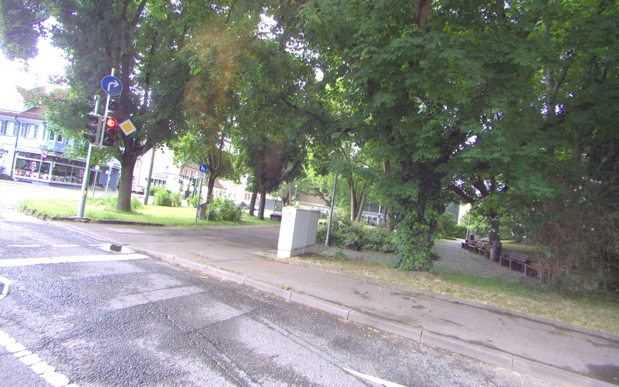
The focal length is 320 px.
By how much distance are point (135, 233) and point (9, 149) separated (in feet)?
133

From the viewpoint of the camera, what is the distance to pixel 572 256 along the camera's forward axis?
7023 millimetres

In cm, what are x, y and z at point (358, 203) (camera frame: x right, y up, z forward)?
(645, -14, 4315)

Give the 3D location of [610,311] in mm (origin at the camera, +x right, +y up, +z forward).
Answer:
(6514, -2279, 6925)

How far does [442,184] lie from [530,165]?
2.39 m

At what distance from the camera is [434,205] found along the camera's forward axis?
324 inches

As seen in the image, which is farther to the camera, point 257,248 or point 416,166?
point 257,248

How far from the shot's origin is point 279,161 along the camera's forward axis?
26075mm

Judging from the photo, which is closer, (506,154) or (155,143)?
(506,154)

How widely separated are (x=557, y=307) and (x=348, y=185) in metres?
36.7

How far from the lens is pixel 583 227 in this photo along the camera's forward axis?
7068mm

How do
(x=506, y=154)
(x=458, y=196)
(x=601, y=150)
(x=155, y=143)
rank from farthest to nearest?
1. (x=458, y=196)
2. (x=155, y=143)
3. (x=601, y=150)
4. (x=506, y=154)

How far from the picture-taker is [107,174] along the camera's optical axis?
45058mm

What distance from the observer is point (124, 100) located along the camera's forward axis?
1425cm

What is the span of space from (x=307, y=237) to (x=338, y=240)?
5.42m

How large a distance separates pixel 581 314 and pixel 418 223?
3.62m

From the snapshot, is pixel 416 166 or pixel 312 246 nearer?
pixel 416 166

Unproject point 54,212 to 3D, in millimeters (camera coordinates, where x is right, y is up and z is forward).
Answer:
(-9063, -345, 11222)

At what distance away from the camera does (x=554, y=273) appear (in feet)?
26.1

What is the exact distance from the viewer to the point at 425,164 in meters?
8.06

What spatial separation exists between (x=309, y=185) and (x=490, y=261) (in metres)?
44.0

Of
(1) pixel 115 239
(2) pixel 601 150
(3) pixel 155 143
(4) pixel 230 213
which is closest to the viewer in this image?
(1) pixel 115 239

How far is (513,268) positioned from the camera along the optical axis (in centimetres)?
1448
